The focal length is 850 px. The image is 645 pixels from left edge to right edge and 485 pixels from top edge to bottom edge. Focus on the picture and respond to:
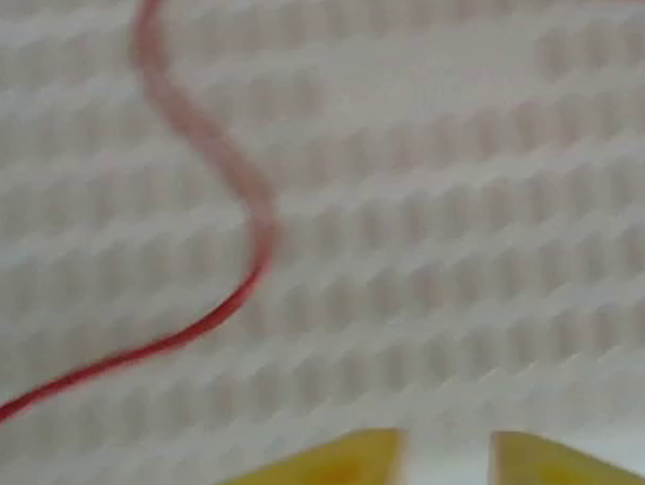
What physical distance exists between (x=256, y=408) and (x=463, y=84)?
0.275ft

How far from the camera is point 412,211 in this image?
0.185 meters

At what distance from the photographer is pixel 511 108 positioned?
18.2 cm

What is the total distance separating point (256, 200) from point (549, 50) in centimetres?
7.3

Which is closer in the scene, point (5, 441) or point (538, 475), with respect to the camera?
point (538, 475)

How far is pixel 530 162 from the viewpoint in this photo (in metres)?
0.183

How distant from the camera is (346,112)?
18.5 cm

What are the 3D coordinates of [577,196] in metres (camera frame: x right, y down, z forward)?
(0.057, -0.010, 0.182)

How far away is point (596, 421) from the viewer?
18.4cm

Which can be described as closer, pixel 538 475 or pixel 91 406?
pixel 538 475

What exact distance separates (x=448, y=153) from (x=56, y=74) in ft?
0.285

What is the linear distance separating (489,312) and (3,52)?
0.393 ft

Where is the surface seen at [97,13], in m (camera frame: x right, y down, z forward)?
(-0.049, -0.050, 0.188)

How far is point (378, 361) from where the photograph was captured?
187 mm

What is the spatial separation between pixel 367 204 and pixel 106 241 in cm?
5.7

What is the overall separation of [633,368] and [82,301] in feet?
0.398

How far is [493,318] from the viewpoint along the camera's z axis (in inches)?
7.28

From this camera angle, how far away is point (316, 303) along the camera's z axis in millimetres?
188

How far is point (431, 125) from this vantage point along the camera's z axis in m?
0.184

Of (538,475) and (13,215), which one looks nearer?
(538,475)

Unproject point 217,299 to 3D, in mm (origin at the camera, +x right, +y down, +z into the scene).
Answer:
(-22, 12, 189)
